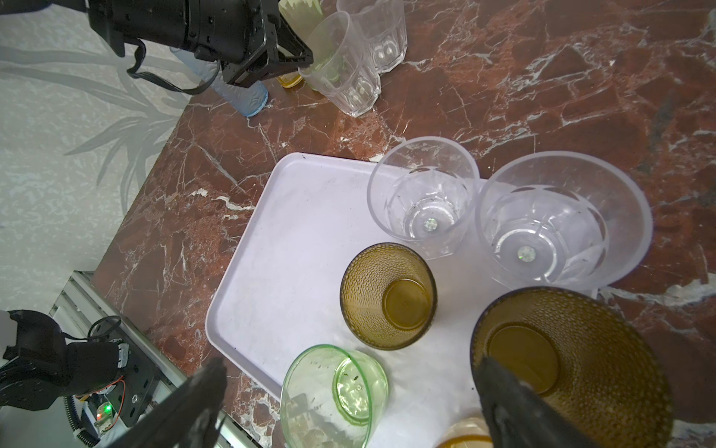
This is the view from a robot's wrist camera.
Operator: How far do you reckon pixel (359, 31) is from pixel (502, 78), in mm? A rough figure will do.
Robot: 182 millimetres
Operator: Guess how far pixel (107, 154) is from the lens. In mm, please. A rough figure will do.
Robot: 576 millimetres
Operator: does pixel (255, 352) sit closer to the lens than pixel (165, 127) does
True or false?
Robot: true
Operator: Range to pixel (442, 400), in mm? A rough figure will do.
Robot: 217 millimetres
Operator: Of the two, pixel (80, 313) and pixel (359, 31), which one is farther back?
Robot: pixel (80, 313)
Operator: What distance separates pixel (502, 78) from the camera, in mm? A rough figure will do.
Robot: 299 millimetres
